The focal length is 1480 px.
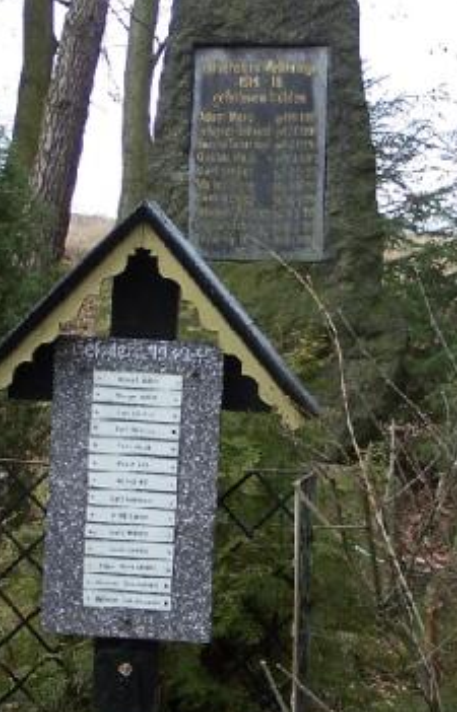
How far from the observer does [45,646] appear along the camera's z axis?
5485 millimetres

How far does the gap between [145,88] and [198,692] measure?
9.70 meters

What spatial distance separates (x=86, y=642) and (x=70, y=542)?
57 cm

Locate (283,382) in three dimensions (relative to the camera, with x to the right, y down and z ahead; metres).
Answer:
(0.18, 0.09, 4.80)

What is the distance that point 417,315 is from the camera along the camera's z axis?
10547 mm

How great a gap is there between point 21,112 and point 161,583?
14094mm

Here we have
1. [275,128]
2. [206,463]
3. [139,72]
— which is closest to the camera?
[206,463]

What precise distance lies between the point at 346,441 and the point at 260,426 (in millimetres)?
2906

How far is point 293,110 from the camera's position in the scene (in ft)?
30.8

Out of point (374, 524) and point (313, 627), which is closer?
point (374, 524)

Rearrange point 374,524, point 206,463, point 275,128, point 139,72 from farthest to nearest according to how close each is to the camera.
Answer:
point 139,72, point 275,128, point 206,463, point 374,524

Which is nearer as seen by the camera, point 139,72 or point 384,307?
point 384,307

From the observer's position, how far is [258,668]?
531 cm

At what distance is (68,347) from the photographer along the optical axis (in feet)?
16.6

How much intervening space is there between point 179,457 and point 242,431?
744 millimetres

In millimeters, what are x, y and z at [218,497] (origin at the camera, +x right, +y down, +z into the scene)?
(-37, 518, 5422)

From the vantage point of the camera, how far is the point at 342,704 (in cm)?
538

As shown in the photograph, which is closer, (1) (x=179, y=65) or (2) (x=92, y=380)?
(2) (x=92, y=380)

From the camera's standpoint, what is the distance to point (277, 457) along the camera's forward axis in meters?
5.65

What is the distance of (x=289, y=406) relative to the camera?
484cm

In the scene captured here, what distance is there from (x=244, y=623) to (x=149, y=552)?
0.49 meters

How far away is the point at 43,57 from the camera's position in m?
18.7

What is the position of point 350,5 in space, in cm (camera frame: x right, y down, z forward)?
(78, -226, 949)
